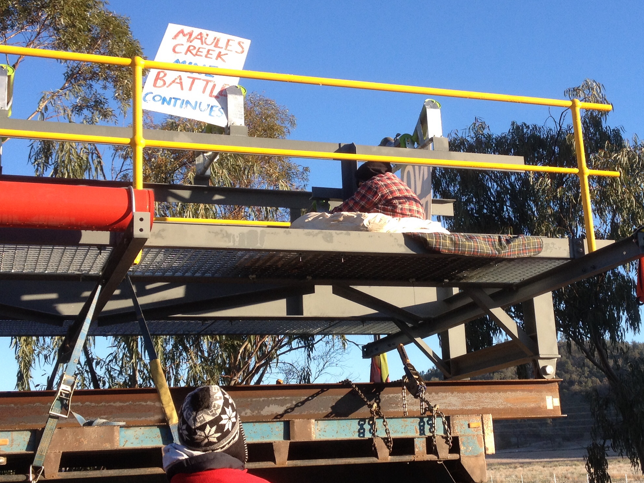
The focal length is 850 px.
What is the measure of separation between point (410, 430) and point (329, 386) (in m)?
0.52

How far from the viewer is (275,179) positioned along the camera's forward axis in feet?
46.8

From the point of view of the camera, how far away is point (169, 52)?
5.55m

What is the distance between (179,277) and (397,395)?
4.88ft

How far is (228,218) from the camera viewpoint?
41.0 ft

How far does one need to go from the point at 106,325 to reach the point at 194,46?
216 cm

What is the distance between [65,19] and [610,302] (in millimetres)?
10455

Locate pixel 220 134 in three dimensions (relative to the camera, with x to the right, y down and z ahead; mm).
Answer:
(-635, -670, 5378)

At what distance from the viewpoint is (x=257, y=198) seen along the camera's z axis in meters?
6.23

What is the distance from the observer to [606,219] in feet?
46.0

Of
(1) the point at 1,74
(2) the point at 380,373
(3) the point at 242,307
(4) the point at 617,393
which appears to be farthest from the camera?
(4) the point at 617,393

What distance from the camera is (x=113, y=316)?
6104 millimetres

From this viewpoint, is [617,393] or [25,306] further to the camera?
[617,393]

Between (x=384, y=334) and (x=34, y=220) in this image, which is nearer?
(x=34, y=220)

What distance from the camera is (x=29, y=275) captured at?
5195 millimetres

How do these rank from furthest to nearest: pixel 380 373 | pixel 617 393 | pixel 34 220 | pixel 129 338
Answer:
pixel 617 393, pixel 129 338, pixel 380 373, pixel 34 220

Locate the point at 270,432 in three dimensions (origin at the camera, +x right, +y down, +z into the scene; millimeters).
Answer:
(-261, 979, 4421)

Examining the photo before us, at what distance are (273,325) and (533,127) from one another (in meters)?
9.46

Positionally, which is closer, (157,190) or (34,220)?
(34,220)

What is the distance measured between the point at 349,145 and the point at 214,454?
10.7ft

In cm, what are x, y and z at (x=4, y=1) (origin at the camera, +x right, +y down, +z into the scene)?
(-524, -398, 1436)

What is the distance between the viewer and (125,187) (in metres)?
4.05

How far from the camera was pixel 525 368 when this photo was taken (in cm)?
1531
